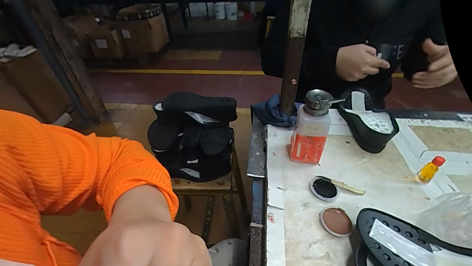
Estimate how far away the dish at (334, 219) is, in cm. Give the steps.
Endpoints: (320, 221), (352, 221)
Physical size ≈ 4.7 cm
Apparent size = 352 − 320 = 32 px
Focal length ≈ 210 px
Depth = focal length × physical size / apparent size = 210 × 4.7 / 32 = 30.8 cm
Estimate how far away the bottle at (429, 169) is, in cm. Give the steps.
Endpoints: (441, 156), (419, 181)
Physical size ≈ 5.7 cm
Apparent size = √((441 − 419)² + (181 − 156)²) = 33 px
Depth = focal length × physical size / apparent size = 210 × 5.7 / 33 = 36.3 cm
